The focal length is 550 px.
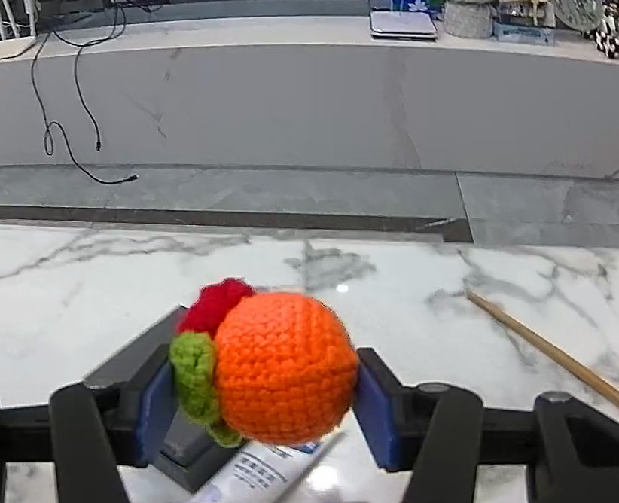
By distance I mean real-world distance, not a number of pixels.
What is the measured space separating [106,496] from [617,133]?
4.475ft

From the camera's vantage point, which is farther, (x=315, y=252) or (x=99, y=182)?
(x=99, y=182)

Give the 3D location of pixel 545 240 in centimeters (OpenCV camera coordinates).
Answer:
(47.1, -1.8, 106.0)

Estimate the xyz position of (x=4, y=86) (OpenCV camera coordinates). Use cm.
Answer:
(-75.4, -40.8, 121.9)

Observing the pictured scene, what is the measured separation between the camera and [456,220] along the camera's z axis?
3.688ft

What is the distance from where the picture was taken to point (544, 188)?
1209mm

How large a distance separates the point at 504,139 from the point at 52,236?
1052 millimetres

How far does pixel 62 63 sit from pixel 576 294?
3.996ft

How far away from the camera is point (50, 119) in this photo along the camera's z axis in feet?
4.159

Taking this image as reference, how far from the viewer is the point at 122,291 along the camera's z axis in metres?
0.355

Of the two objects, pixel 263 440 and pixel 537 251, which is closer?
pixel 263 440

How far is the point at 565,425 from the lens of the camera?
0.084m

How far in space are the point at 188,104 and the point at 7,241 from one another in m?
0.885

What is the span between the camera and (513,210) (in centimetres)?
114.3

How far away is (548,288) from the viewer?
1.135ft

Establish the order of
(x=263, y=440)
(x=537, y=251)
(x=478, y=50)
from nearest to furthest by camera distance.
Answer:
(x=263, y=440) < (x=537, y=251) < (x=478, y=50)

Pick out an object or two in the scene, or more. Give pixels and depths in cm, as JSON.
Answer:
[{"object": "orange crocheted ball", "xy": [282, 371], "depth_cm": 12.0}, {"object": "white Vaseline tube", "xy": [263, 472], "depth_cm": 23.7}, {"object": "long TV bench", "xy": [246, 95], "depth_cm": 120.1}, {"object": "long wooden stick", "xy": [609, 397], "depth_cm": 26.9}]

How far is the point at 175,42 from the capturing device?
118.0 centimetres
